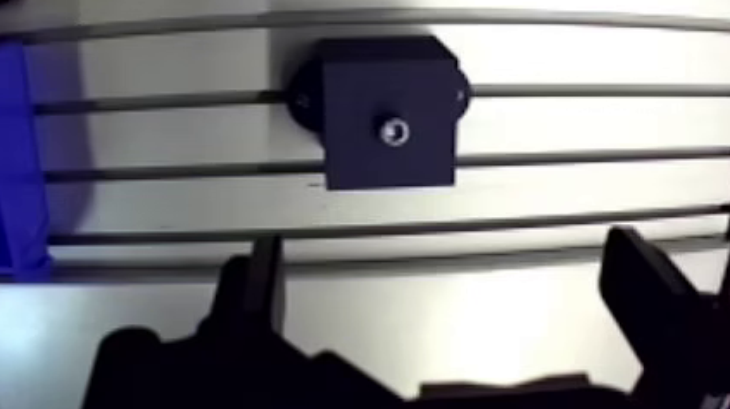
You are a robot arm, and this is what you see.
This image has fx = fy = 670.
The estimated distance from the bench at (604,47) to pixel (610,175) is 10 centimetres.
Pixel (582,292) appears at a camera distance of 50 centimetres.
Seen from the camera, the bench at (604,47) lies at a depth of 43 centimetres.
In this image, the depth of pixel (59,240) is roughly 46 centimetres.
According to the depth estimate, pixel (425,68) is 35 centimetres from the camera.
